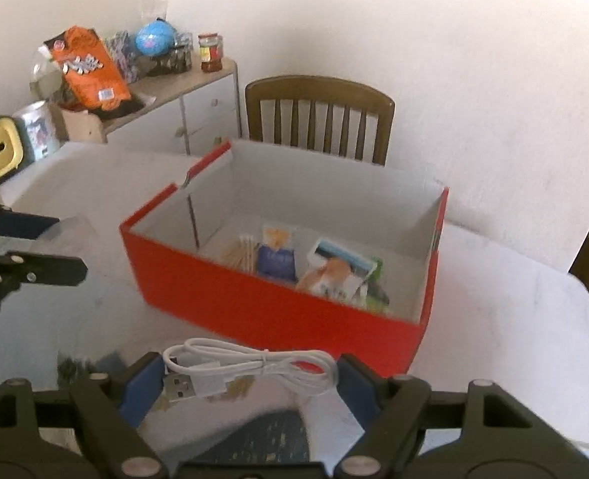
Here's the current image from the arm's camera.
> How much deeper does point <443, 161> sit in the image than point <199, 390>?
38.4 in
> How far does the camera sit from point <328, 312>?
10.5 in
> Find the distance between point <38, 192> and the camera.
23.8 in
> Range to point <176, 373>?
5.1 in
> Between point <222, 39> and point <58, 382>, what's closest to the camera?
point <58, 382>
